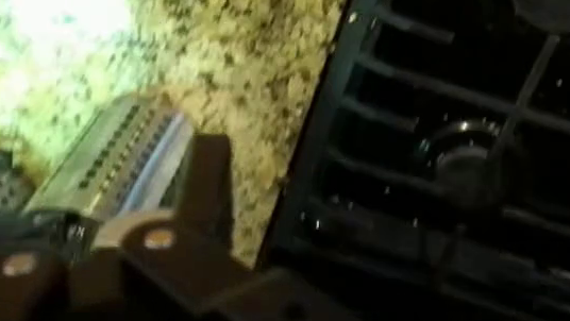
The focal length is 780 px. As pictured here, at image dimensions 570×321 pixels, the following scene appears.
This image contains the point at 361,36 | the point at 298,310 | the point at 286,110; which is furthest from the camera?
the point at 286,110

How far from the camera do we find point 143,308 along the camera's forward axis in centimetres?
11.4

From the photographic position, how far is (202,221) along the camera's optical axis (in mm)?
127

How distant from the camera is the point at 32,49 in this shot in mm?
734

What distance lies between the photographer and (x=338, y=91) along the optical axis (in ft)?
2.266

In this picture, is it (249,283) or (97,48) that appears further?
(97,48)

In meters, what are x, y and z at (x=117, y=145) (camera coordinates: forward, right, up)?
(0.692, -0.148, 0.014)

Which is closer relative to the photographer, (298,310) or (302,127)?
(298,310)

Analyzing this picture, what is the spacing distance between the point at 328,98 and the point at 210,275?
0.598 meters

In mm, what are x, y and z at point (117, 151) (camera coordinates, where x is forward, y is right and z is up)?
(686, -146, 9)

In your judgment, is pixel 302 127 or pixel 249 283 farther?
pixel 302 127

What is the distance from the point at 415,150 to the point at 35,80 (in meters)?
0.369

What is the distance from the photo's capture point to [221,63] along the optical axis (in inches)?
27.86

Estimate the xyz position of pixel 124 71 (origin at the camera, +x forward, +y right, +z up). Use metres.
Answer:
(0.731, -0.150, 0.084)

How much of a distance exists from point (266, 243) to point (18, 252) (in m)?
0.710

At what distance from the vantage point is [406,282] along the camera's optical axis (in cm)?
80.0

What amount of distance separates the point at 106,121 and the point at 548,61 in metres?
0.396

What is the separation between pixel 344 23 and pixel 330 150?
129mm

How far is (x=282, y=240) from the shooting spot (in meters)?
0.803

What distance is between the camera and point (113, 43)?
28.11 inches

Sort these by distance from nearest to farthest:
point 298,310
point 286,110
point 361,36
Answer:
1. point 298,310
2. point 361,36
3. point 286,110

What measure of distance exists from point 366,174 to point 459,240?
11.6 centimetres

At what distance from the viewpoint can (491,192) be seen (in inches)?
28.68
